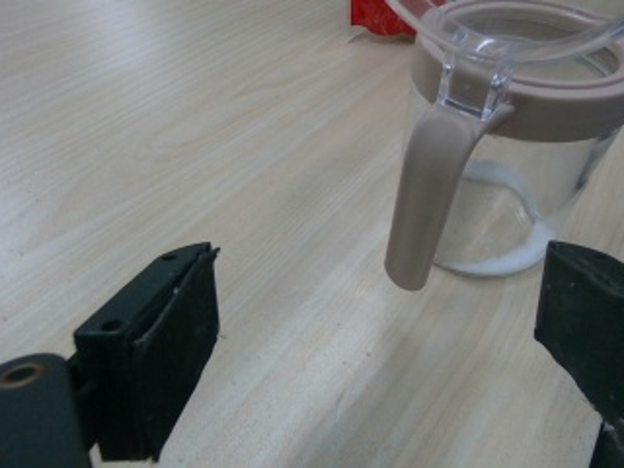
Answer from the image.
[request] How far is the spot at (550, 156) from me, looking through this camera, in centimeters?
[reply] about 13.4 centimeters
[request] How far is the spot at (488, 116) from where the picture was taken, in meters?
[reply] about 0.116 meters
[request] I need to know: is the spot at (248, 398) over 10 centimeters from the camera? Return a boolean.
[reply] true
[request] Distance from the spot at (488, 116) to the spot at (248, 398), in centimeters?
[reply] about 12.6 centimeters
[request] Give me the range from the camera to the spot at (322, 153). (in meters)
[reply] about 0.250 meters
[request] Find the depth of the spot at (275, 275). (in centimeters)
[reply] about 19.3 centimeters
